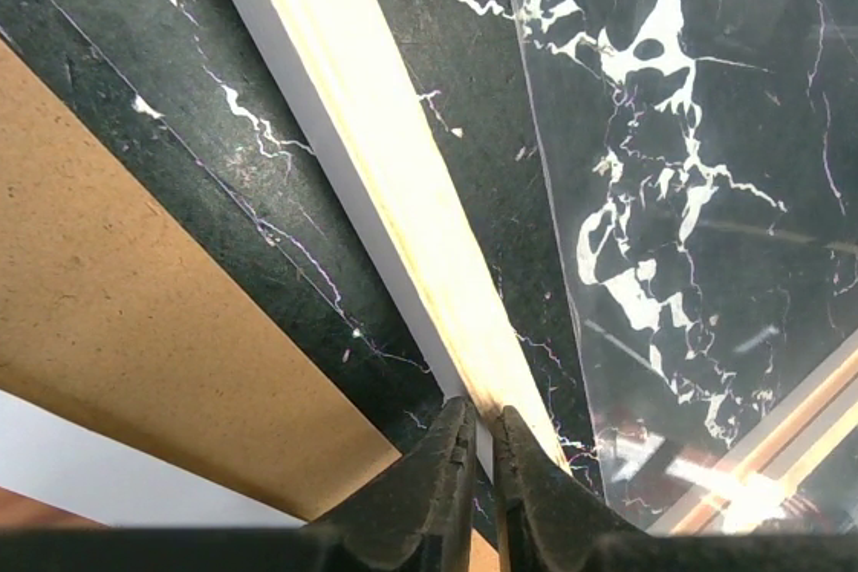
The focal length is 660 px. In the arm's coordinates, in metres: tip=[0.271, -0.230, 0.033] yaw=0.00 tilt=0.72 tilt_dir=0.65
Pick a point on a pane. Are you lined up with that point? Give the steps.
Pane: pixel (788, 106)
Where the gripper would land if lowered straight down: (450, 387)
Gap right in the picture ≈ 0.122 m
Gap up in the picture ≈ 0.055 m
Picture right, in the arm's axes = (cos(yaw), sin(yaw)) = (cos(0.00), sin(0.00)) = (1.000, 0.000)
Picture up, in the arm's axes = (-sin(yaw), cos(yaw)) = (0.000, 1.000)
Move = gap right × picture right + gap up × picture up = 0.122 × (1.000, 0.000) + 0.055 × (0.000, 1.000) = (0.122, 0.055) m
New position = tip + move = (0.271, -0.230) + (0.122, 0.055) = (0.393, -0.175) m
Distance to move = √(0.122² + 0.055²) = 0.134 m
Lined up (within 0.02 m)? 0.134 ≥ 0.02, so no
